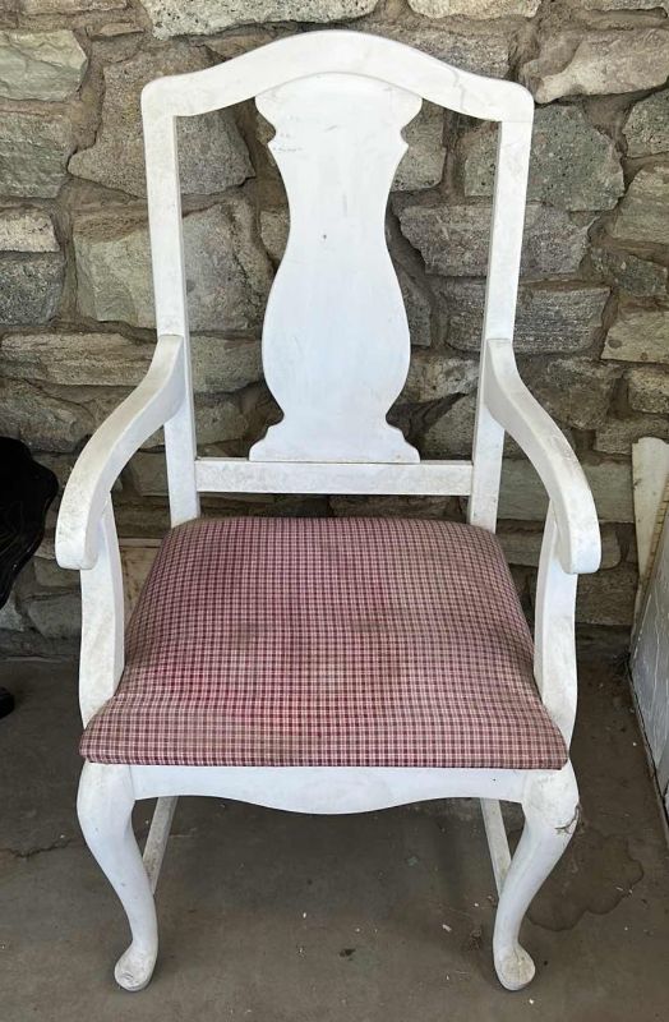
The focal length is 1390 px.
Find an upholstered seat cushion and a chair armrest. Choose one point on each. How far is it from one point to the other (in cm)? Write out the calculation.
Upholstered seat cushion: pixel (327, 652), depth ≈ 159.8 cm
Chair armrest: pixel (118, 452), depth ≈ 157.8 cm
Difference across the image ≈ 32.9 cm
Depth difference = 159.8 - 157.8 = 2.0 cm
Straight-line distance = √(difference across the image² + depth difference²) = √(32.9² + 2.0²) = 33.0 cm
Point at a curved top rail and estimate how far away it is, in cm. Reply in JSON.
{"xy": [337, 60], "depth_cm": 166.7}
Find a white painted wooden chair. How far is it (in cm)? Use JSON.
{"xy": [326, 560], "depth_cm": 174.2}
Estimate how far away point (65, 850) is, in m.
1.998
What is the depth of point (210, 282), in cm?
198.0
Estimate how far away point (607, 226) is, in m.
1.954
